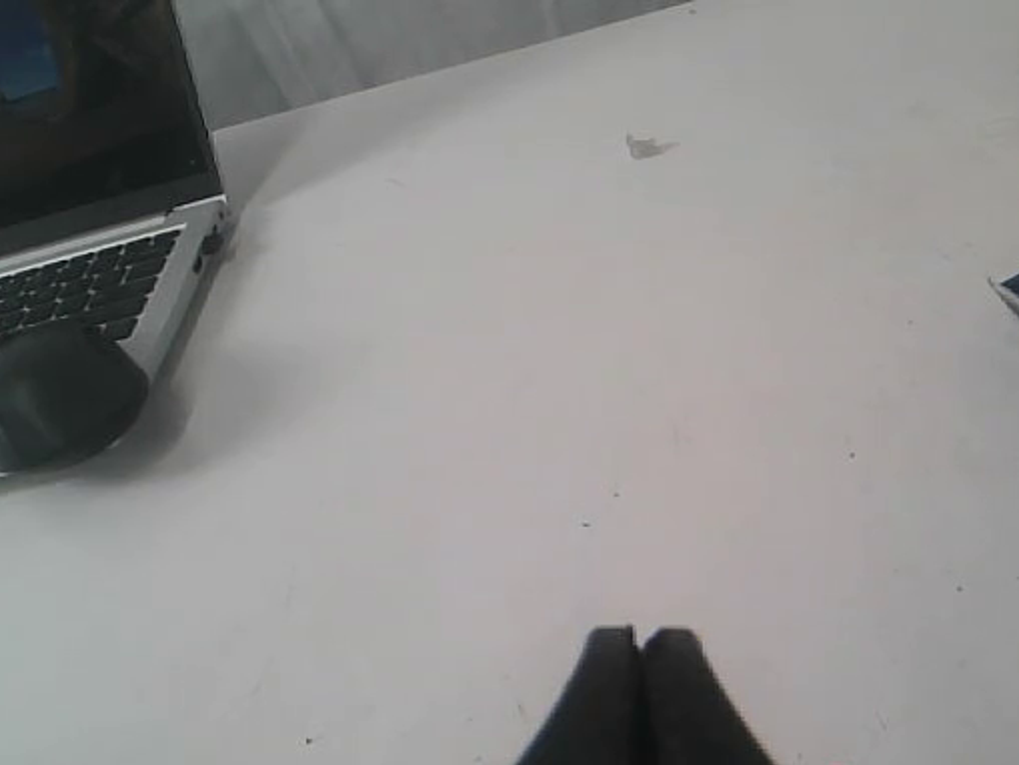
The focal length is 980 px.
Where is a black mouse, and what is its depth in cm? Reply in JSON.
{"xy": [63, 391], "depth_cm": 41.4}
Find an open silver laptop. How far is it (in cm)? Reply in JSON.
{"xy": [83, 203], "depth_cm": 60.4}
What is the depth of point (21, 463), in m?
0.417
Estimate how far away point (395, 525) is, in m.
0.360
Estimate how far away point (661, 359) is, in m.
0.399
